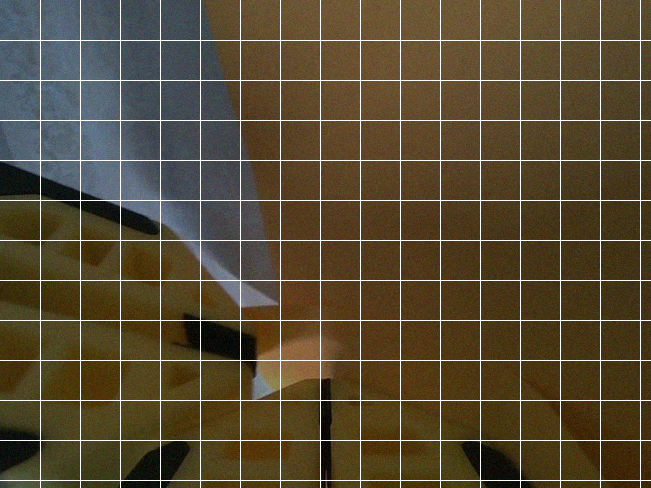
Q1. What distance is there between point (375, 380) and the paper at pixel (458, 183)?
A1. Roughly 4.6 centimeters.

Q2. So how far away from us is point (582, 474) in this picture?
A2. Roughly 5.0 centimeters.

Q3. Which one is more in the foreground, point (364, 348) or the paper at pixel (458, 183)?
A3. The paper at pixel (458, 183).

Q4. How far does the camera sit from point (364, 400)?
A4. Roughly 7.9 centimeters.

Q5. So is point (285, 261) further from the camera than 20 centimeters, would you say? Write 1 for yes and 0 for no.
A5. 0

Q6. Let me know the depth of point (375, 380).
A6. Roughly 8.2 centimeters.

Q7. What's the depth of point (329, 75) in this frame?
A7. Roughly 6.7 centimeters.

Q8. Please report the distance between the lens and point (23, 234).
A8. Roughly 8.1 centimeters.

